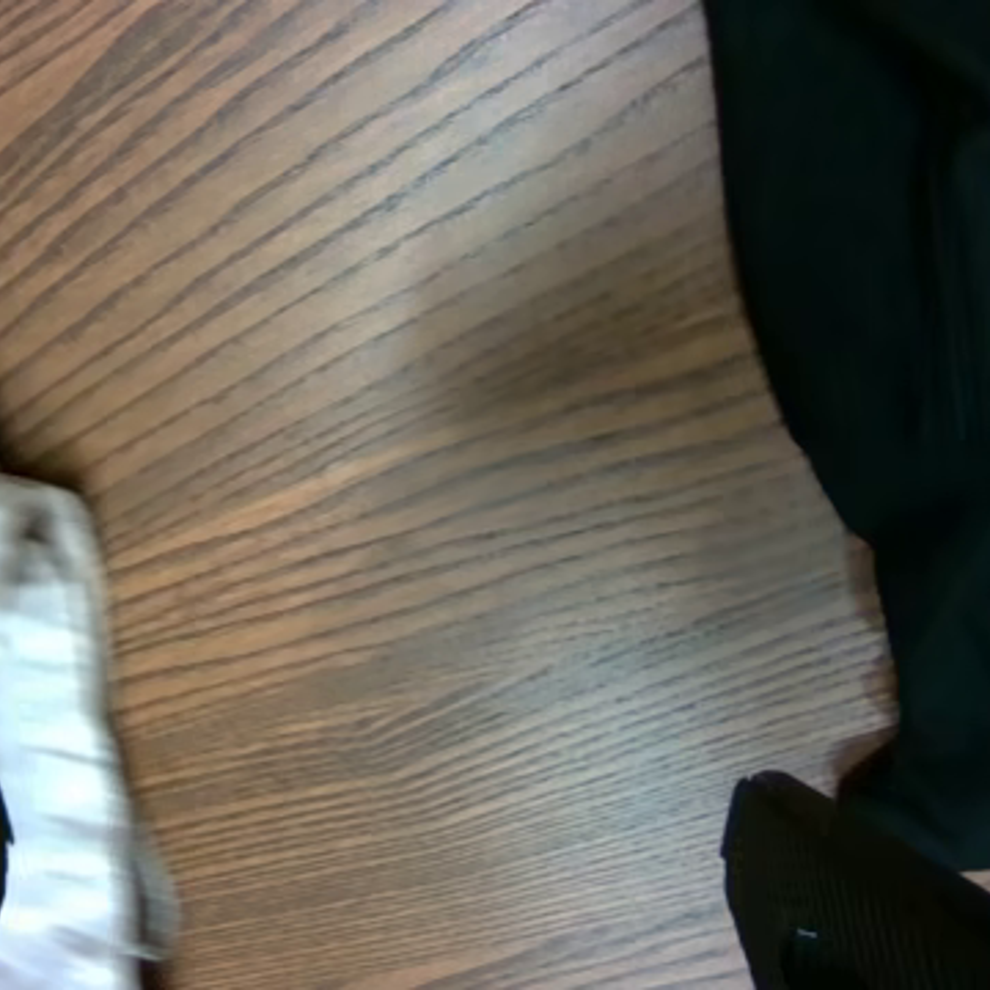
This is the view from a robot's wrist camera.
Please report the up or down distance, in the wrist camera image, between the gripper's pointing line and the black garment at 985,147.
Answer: The black garment at 985,147 is 0.062 m up.
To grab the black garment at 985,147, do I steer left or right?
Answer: Should be right.
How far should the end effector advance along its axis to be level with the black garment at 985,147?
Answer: 0.093 m from the fingertips.
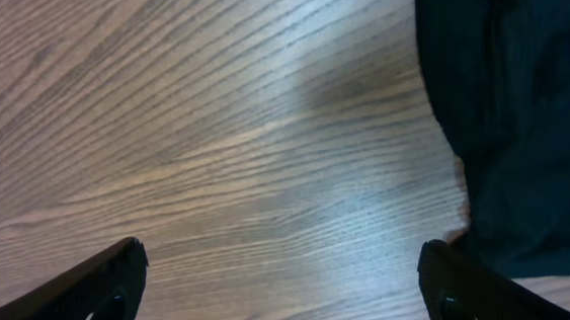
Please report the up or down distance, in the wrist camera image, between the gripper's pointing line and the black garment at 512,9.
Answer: The black garment at 512,9 is 0.062 m up.
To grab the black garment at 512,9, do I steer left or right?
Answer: Should be right.
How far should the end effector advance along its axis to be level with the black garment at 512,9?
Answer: 0.094 m from the fingertips.
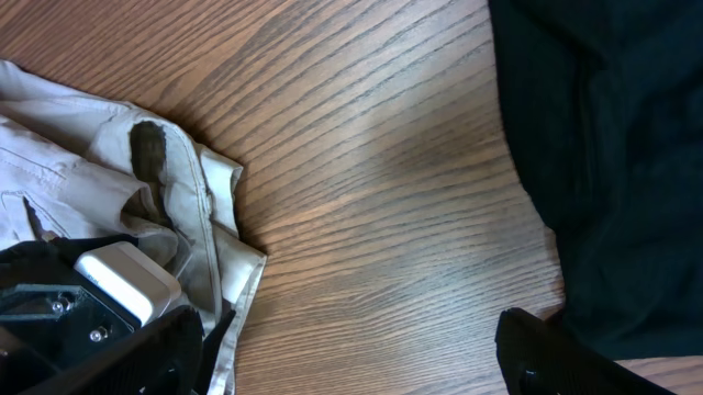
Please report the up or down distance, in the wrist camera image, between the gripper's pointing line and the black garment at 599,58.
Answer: The black garment at 599,58 is 0.062 m up.
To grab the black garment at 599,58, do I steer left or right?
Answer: Should be right.
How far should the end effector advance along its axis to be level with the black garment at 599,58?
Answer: 0.095 m from the fingertips.
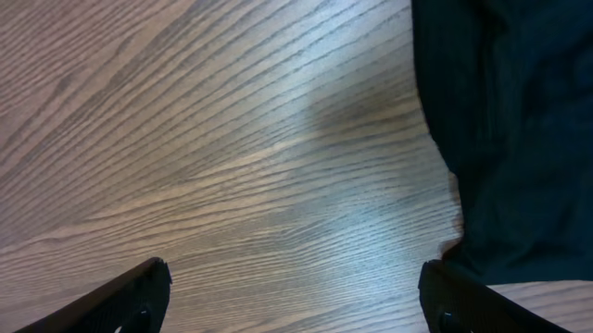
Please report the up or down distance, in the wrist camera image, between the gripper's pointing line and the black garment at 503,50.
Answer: The black garment at 503,50 is 0.061 m up.
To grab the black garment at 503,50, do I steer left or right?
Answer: Should be right.
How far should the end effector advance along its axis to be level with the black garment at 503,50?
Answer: 0.092 m from the fingertips.
